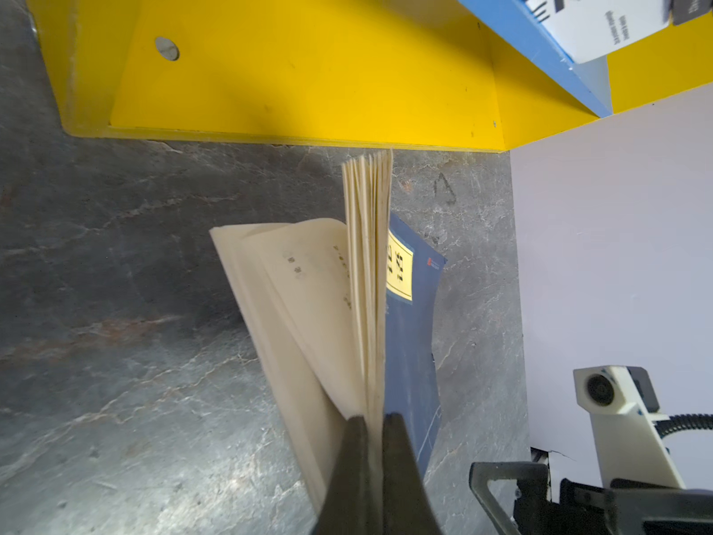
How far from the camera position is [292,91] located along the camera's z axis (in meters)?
0.192

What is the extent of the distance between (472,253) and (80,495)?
380 millimetres

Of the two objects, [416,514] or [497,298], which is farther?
[497,298]

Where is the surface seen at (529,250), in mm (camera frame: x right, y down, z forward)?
(300, -28, 506)

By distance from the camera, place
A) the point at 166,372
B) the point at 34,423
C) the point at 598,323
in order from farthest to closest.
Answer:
the point at 598,323, the point at 166,372, the point at 34,423

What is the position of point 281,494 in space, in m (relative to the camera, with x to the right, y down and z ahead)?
(-0.044, 0.126, 0.183)

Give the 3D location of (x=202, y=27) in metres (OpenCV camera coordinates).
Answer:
(-0.079, -0.116, 0.156)

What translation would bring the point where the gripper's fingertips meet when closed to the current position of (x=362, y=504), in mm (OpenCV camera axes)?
(-2, -3, -32)

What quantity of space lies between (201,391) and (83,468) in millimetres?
47

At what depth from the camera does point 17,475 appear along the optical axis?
0.379 feet

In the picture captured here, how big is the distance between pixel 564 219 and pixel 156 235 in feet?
1.792

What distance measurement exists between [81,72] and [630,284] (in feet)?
1.990

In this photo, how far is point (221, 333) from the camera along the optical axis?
0.544 feet

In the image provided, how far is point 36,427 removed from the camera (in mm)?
119

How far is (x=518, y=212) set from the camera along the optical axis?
0.513m

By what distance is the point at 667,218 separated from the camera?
401mm

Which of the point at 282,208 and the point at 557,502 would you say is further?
the point at 557,502

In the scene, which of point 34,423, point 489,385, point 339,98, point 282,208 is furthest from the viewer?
point 489,385

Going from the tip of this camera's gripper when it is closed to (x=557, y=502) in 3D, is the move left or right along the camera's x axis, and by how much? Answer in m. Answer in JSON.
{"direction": "right", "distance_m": 0.153}

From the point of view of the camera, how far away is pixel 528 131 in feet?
1.427

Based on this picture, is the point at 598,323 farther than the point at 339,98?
Yes

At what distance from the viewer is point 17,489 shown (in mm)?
115

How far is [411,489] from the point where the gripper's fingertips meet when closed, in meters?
0.032

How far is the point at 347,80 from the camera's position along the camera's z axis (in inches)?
8.97

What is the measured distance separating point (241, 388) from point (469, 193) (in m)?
0.342

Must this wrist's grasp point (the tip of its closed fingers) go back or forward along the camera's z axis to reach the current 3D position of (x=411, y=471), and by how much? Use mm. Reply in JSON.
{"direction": "back", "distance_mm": 25}

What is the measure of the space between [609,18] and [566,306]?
45.4cm
